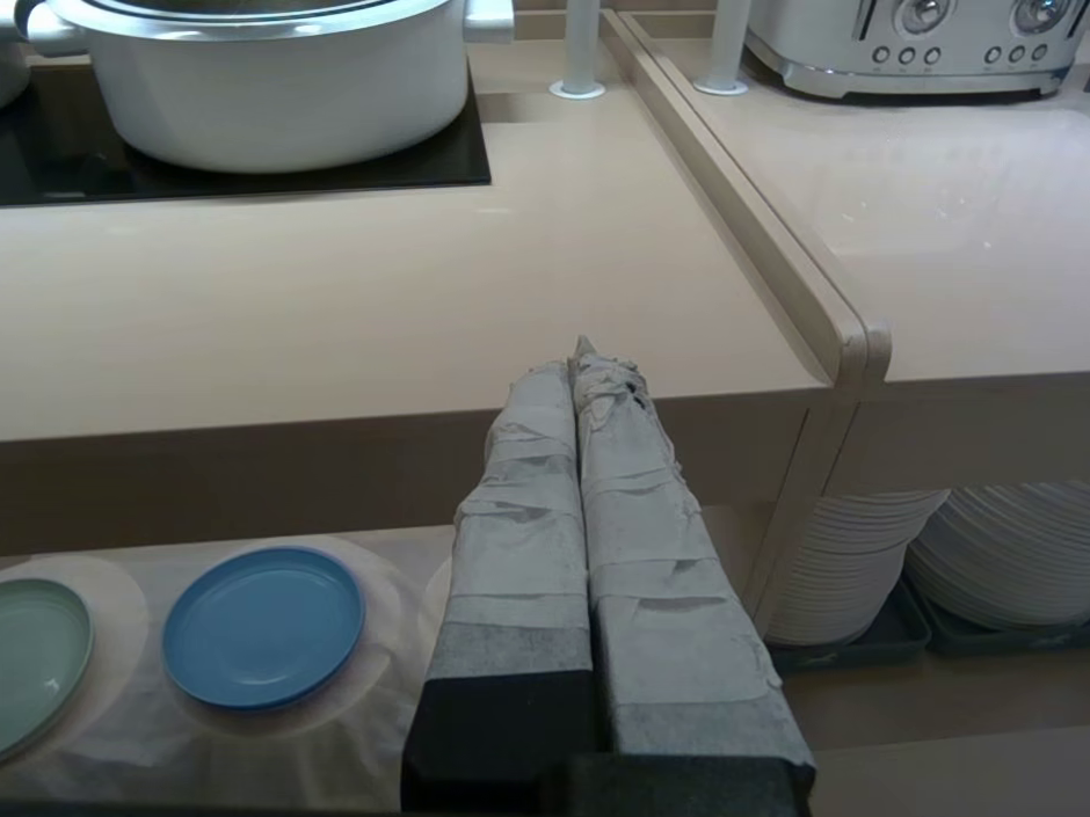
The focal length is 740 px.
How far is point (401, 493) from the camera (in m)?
0.411
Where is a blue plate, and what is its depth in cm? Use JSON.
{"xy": [262, 629], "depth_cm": 73.6}
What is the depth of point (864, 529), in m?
0.653
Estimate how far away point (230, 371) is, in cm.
40.2
